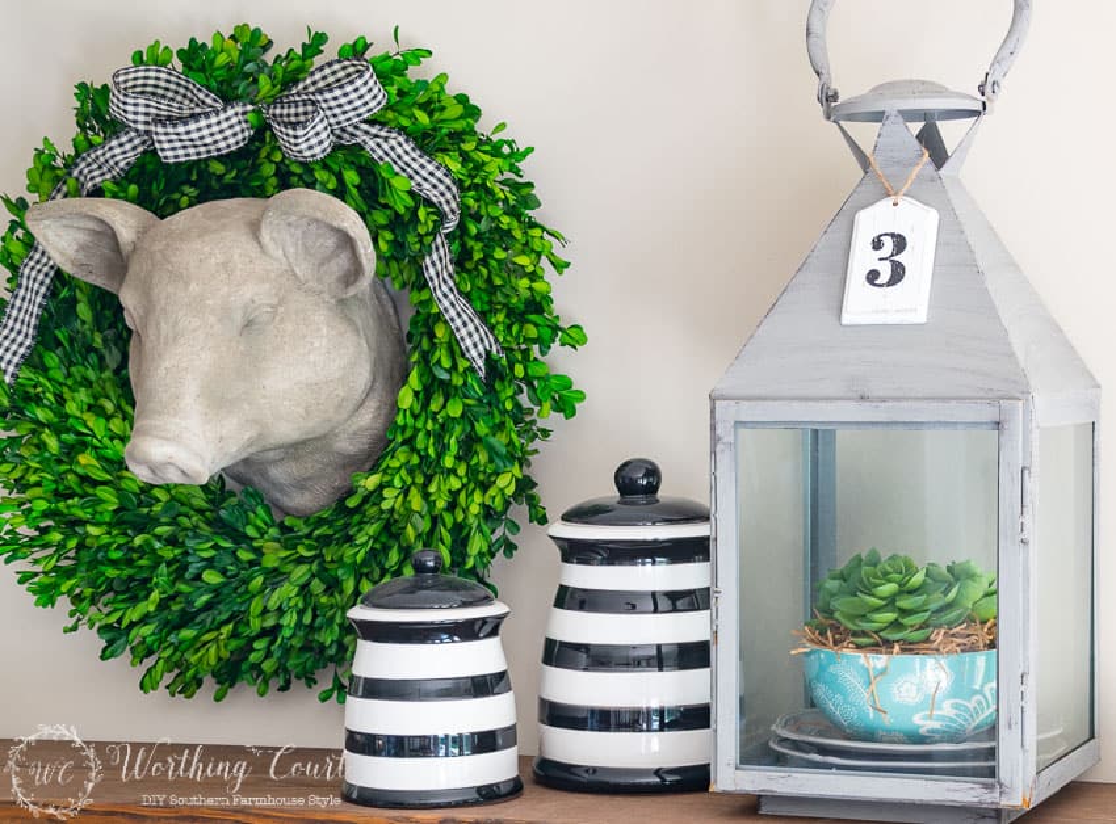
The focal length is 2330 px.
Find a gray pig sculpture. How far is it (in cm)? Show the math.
Pixel: (244, 336)
Opposite edges: (61, 200), (376, 457)
Apparent size = √((376 − 61)² + (457 − 200)²) = 407 px
True size ≈ 34.9 cm
Depth = focal length × true size ÷ apparent size = 2330 × 34.9 ÷ 407 = 199.8 cm
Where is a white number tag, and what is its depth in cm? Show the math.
Pixel: (890, 264)
Opposite edges: (875, 323), (907, 197)
Apparent size = √((907 − 875)² + (323 − 197)²) = 130 px
True size ≈ 9.9 cm
Depth = focal length × true size ÷ apparent size = 2330 × 9.9 ÷ 130 = 177.4 cm
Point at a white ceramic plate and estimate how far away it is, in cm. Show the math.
Pixel: (847, 745)
Opposite edges: (771, 727), (994, 751)
Apparent size = √((994 − 771)² + (751 − 727)²) = 224 px
True size ≈ 17.1 cm
Depth = focal length × true size ÷ apparent size = 2330 × 17.1 ÷ 224 = 177.9 cm
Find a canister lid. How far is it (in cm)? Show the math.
Pixel: (638, 504)
Opposite edges: (562, 513), (708, 507)
Apparent size = √((708 − 562)² + (513 − 507)²) = 146 px
True size ≈ 12.1 cm
Depth = focal length × true size ÷ apparent size = 2330 × 12.1 ÷ 146 = 193.1 cm
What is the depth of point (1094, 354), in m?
1.952
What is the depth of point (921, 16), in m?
2.007
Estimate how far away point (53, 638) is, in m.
2.290
